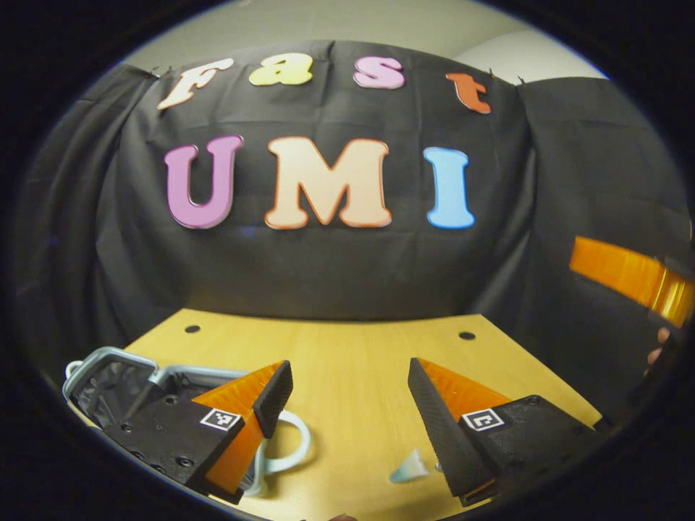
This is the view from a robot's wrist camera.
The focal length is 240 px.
The point at (285, 335) is how far from the point at (517, 396)? Measure in metres. Answer in a sentence.
The vector from the point at (517, 396) to the point at (285, 335) has a length of 0.618 m.

Let me know how far beyond the point at (281, 396) the point at (291, 173) sits along the viewing direction. Measure in metres. Answer in a sentence.
The difference in camera distance, the point at (291, 173) minus the point at (281, 396), is 0.492 m.

Where along the depth axis is the point at (285, 335), counting from the camera? Measure in metres. Answer in a sentence.
From the viewpoint of this photo, the point at (285, 335) is 0.606 m away.

Need depth of the point at (517, 396) from the camera. Measure in metres. Answer in a sentence.
The camera is separated from the point at (517, 396) by 0.300 m.

Estimate depth: the point at (266, 187). Measure in metres. Answer in a sentence.
The point at (266, 187) lies at roughly 0.610 m from the camera.

